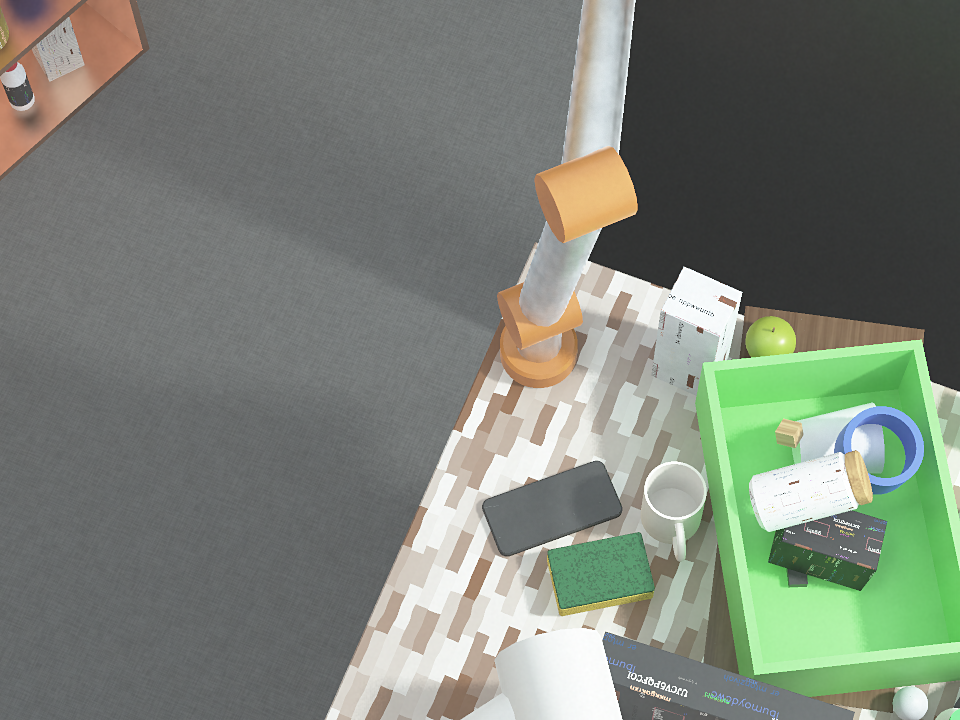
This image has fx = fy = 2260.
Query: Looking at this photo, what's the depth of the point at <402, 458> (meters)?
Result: ~3.72 m
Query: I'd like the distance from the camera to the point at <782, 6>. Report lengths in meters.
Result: ~2.63 m
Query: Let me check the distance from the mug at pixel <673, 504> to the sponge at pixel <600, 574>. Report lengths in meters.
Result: ~0.14 m
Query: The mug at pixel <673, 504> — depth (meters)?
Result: ~2.71 m
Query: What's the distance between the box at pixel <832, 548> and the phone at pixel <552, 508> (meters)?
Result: ~0.34 m
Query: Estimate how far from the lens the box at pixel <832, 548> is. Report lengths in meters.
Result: ~2.60 m
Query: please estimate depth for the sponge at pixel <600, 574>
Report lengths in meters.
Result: ~2.64 m
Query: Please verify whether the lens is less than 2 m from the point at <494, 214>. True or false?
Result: False
